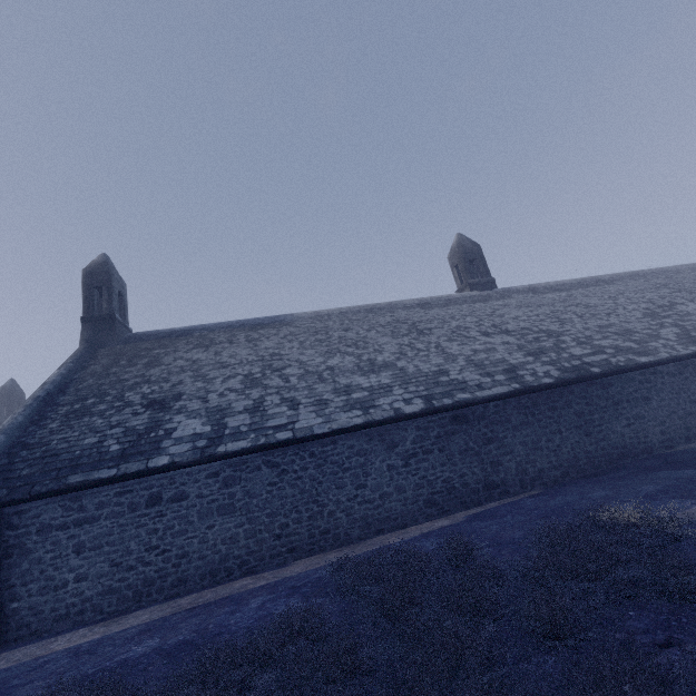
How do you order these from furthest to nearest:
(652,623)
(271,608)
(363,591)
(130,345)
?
(130,345)
(271,608)
(363,591)
(652,623)

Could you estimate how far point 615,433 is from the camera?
1155 cm

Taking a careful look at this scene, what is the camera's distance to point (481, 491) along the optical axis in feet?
33.2

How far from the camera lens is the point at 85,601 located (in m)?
7.66

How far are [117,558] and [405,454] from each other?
7.30 meters

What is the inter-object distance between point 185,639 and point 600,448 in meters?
12.0

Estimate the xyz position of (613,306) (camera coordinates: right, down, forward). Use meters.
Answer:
(13.18, -2.03, 17.79)

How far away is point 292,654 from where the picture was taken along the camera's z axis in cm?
403

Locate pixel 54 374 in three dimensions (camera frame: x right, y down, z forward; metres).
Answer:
(-10.14, 0.93, 12.23)

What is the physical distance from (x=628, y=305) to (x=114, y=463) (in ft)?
73.1

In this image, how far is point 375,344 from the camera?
1421cm

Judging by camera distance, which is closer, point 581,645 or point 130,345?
point 581,645

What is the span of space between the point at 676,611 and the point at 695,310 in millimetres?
18989

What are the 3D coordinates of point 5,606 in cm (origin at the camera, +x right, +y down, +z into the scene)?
(-713, 537, 739)

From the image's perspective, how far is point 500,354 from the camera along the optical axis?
43.4 ft

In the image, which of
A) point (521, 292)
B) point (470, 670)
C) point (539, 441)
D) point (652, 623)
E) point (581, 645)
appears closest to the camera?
point (470, 670)

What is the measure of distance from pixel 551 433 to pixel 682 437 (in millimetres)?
4975

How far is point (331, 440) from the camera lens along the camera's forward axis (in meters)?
9.73

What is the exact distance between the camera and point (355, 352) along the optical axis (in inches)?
537

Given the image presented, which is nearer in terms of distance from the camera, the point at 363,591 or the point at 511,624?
the point at 511,624

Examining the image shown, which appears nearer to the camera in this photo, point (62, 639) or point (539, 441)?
point (62, 639)

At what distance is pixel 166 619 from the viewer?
672cm

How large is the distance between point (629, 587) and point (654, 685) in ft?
6.62
